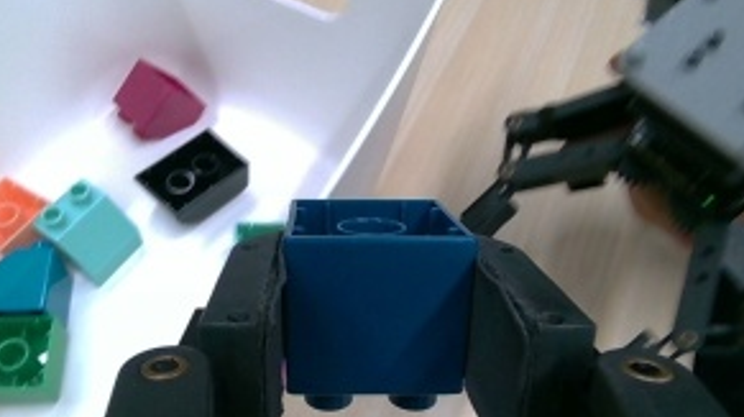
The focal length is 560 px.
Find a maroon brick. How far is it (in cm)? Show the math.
Position in the image: (159, 98)
Endpoints: (122, 79), (183, 130)
Span in pixels = √((183 − 122)² + (130 − 79)²) = 80 px
Real span ≈ 4.1 cm
Depth = focal length × real span / span in pixels = 560 × 4.1 / 80 = 28.7 cm
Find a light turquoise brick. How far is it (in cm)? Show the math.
Position in the image: (90, 223)
Endpoints: (59, 201), (122, 264)
Span in pixels = √((122 − 59)² + (264 − 201)²) = 89 px
Real span ≈ 4.0 cm
Depth = focal length × real span / span in pixels = 560 × 4.0 / 89 = 25.2 cm
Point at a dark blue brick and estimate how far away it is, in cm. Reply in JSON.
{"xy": [377, 313], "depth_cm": 9.6}
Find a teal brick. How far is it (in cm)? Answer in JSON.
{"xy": [16, 285], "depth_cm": 22.9}
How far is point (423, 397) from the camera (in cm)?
10.6
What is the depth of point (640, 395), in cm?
6.4
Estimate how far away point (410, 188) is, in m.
0.33
